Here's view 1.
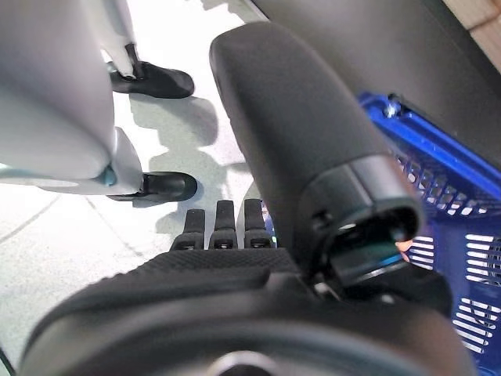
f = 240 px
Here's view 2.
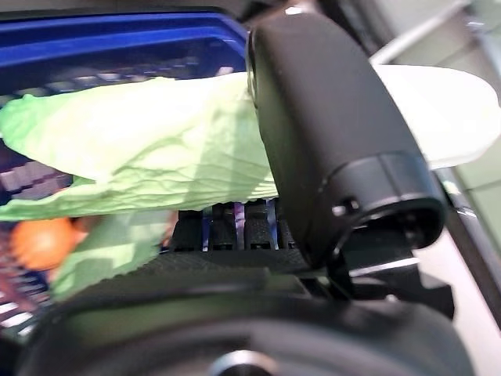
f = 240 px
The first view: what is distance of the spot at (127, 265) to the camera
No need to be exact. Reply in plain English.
51 centimetres.
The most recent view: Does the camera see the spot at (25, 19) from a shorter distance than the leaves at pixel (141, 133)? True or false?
false
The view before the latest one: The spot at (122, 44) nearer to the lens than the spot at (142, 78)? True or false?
true
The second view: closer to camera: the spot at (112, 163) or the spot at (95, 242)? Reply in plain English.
The spot at (112, 163) is the nearer one.
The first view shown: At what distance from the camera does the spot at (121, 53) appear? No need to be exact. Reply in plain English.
It's 41 centimetres away.
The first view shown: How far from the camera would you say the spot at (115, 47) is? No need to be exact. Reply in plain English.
Somewhere near 40 centimetres.
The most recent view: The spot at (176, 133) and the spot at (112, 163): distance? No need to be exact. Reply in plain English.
About 3 centimetres apart.
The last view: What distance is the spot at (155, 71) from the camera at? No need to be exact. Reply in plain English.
Depth: 33 centimetres.
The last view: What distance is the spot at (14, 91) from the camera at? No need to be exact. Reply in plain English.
Approximately 22 centimetres.
